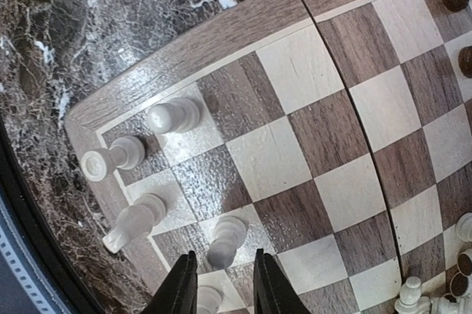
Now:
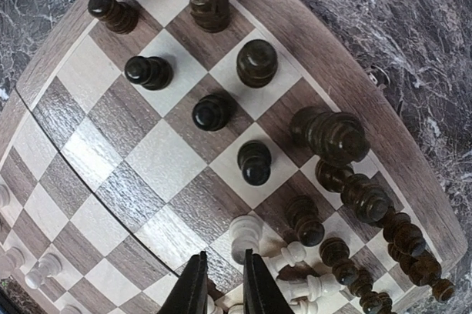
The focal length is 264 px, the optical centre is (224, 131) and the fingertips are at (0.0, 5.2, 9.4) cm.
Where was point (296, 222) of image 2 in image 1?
out of view
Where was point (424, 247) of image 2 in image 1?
out of view
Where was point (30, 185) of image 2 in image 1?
[264, 115]
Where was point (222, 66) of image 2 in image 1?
out of view
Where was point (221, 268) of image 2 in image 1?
[437, 253]
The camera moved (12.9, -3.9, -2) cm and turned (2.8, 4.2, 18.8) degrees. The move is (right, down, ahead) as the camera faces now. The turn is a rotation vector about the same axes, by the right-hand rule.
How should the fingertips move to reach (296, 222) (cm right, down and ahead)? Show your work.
In image 1: out of view, so can't triangulate
Depth by eye ≈ 10.7 cm
Right of the camera ≈ 3.1 cm
Down from the camera ≈ 3.9 cm
From the fingertips = (right, down, depth) - fingertips = (3.1, 3.9, 10.7) - (0.0, 5.2, 9.4) = (3.1, -1.3, 1.3) cm
Is that point where the fingertips would close? no
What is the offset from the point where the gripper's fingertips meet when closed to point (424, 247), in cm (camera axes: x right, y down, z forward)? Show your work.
In image 1: out of view, so can't triangulate
Depth by eye ≈ 7.7 cm
Right of the camera ≈ 7.9 cm
Down from the camera ≈ 4.6 cm
From the fingertips = (right, down, depth) - fingertips = (7.9, 4.6, 7.7) - (0.0, 5.2, 9.4) = (7.9, -0.6, -1.7) cm
Is that point where the fingertips would close? no
